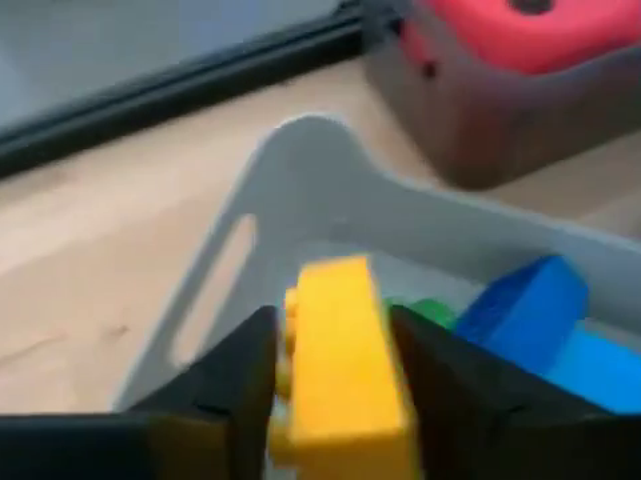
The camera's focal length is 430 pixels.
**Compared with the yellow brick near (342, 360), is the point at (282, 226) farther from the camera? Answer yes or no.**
Yes

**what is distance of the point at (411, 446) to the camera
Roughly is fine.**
7 cm

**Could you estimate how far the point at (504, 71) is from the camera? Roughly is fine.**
16 cm

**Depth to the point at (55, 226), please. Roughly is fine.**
24 cm

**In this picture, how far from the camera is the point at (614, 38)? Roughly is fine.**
18 cm

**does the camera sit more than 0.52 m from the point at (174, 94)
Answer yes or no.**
No

